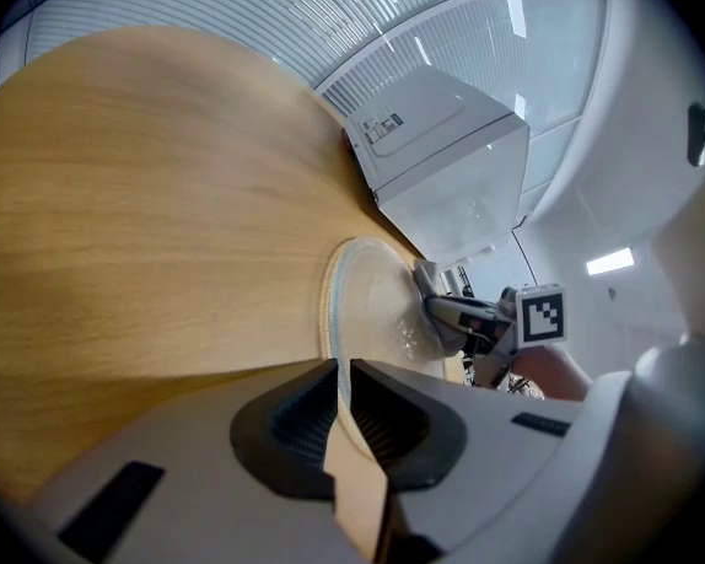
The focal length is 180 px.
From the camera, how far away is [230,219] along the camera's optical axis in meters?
0.092

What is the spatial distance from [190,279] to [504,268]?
2948 mm

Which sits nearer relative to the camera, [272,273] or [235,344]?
[235,344]

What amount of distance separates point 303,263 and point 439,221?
0.946 feet

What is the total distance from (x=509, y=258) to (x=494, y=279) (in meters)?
0.348

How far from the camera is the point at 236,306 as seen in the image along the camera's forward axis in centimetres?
8.1

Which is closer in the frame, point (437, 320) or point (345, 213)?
point (345, 213)

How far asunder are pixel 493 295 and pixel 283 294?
2.850 meters

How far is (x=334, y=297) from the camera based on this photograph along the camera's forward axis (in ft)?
0.457

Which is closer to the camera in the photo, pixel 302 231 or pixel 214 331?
pixel 214 331

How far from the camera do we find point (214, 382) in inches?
2.40

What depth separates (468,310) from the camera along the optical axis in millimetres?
233

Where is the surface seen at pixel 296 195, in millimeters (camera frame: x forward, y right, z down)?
(152, -50, -77)

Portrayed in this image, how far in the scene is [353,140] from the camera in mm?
312

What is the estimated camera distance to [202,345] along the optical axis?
0.205 ft

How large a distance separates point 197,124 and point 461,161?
279 mm

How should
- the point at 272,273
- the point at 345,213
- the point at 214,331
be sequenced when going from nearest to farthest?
the point at 214,331 < the point at 272,273 < the point at 345,213

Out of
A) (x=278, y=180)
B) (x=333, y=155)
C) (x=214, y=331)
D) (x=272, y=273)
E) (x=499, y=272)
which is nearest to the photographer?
(x=214, y=331)

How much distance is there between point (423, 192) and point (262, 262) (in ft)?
0.777

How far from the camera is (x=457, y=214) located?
304 millimetres

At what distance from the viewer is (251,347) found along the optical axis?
0.081 m

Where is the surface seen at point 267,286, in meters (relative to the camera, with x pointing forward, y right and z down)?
(0.100, -0.049, 0.003)

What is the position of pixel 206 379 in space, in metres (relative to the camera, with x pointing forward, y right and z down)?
(0.059, -0.059, 0.041)
